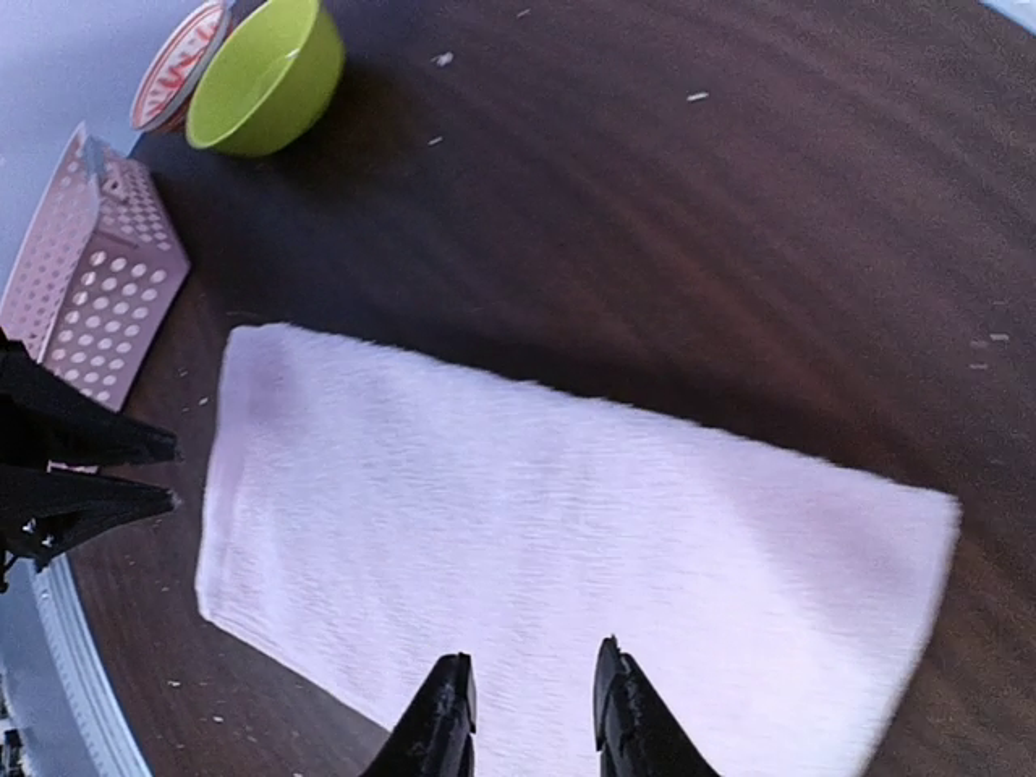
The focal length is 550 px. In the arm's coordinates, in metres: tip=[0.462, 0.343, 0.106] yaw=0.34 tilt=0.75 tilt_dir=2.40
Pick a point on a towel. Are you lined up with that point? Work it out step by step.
Towel: pixel (411, 509)
Spot straight below the gripper: (635, 607)
Error right in the picture ≈ -0.086 m
Error up in the picture ≈ 0.034 m
Picture right, in the arm's axes = (cos(yaw), sin(yaw)) = (cos(0.34), sin(0.34)) = (0.943, 0.333)
Picture up, in the arm's axes = (-sin(yaw), cos(yaw)) = (-0.333, 0.943)
Move = error right × picture right + error up × picture up = -0.086 × (0.943, 0.333) + 0.034 × (-0.333, 0.943) = (-0.092, 0.003) m
New position = tip + move = (0.462, 0.343) + (-0.092, 0.003) = (0.370, 0.346) m
Distance to move = √((-0.092)² + 0.003²) = 0.092 m
Lined up (within 0.02 m)? 0.092 ≥ 0.02, so no
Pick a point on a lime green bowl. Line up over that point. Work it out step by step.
Lime green bowl: pixel (267, 63)
Spot straight below the gripper: (635, 607)
Error right in the picture ≈ -0.210 m
Error up in the picture ≈ 0.310 m
Picture right, in the arm's axes = (cos(yaw), sin(yaw)) = (cos(0.34), sin(0.34)) = (0.943, 0.333)
Picture up, in the arm's axes = (-sin(yaw), cos(yaw)) = (-0.333, 0.943)
Move = error right × picture right + error up × picture up = -0.210 × (0.943, 0.333) + 0.310 × (-0.333, 0.943) = (-0.301, 0.222) m
New position = tip + move = (0.462, 0.343) + (-0.301, 0.222) = (0.161, 0.565) m
Distance to move = √((-0.301)² + 0.222²) = 0.374 m
Lined up to begin with (within 0.02 m)? 0.374 ≥ 0.02, so no
